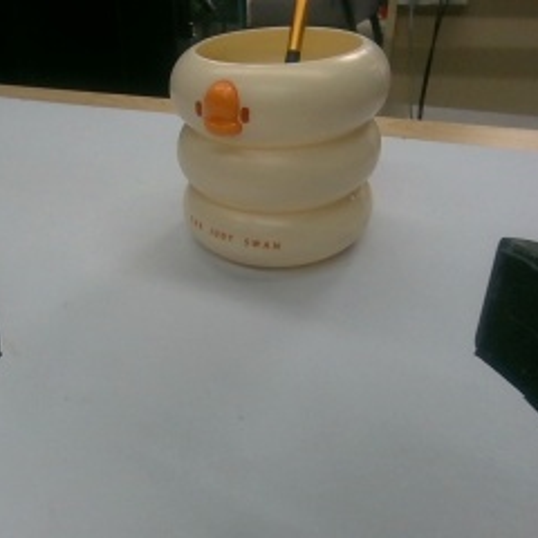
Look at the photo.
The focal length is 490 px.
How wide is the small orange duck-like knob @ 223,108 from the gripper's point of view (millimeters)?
18 mm

